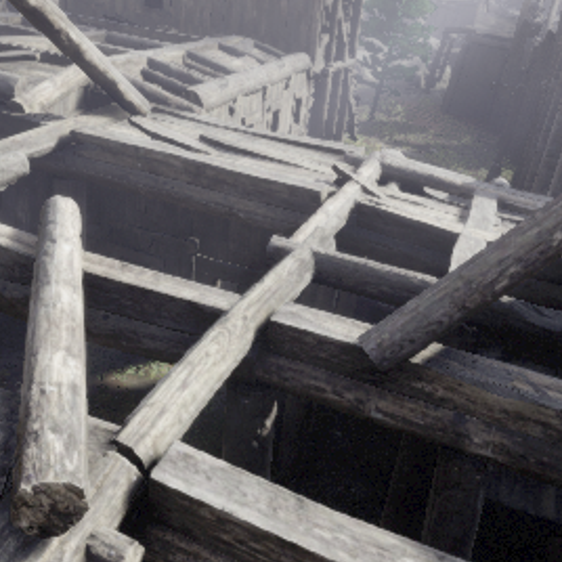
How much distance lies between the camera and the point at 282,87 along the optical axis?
1893 centimetres

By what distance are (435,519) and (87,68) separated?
880 cm

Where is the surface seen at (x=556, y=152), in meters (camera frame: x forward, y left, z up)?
(21.94, -8.94, 4.11)

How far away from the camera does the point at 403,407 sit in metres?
6.35

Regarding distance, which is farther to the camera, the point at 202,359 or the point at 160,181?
the point at 160,181

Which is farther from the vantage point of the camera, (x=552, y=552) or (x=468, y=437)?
(x=552, y=552)

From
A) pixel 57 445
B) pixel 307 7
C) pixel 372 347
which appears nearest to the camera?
pixel 57 445

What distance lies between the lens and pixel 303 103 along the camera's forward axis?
2136 cm

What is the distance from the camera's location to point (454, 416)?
6227mm

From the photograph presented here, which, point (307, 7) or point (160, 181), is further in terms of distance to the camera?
point (307, 7)

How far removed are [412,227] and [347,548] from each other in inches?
250

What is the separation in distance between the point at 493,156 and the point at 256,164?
98.9 feet

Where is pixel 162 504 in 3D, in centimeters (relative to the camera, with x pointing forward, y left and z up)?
(451, 81, -154)

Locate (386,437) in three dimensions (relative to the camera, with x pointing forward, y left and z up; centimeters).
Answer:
(1364, -219, -326)

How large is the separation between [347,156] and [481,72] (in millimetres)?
37696

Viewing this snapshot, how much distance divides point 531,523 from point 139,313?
603cm

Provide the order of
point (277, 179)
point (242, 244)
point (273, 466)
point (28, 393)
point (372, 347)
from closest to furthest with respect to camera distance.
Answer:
point (28, 393) < point (372, 347) < point (277, 179) < point (273, 466) < point (242, 244)

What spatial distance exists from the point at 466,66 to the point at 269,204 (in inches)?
1573

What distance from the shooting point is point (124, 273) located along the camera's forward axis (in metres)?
7.09

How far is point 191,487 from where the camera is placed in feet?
14.5

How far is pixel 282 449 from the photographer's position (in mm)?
12391

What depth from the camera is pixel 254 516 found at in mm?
4302

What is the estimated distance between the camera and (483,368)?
6.27 meters
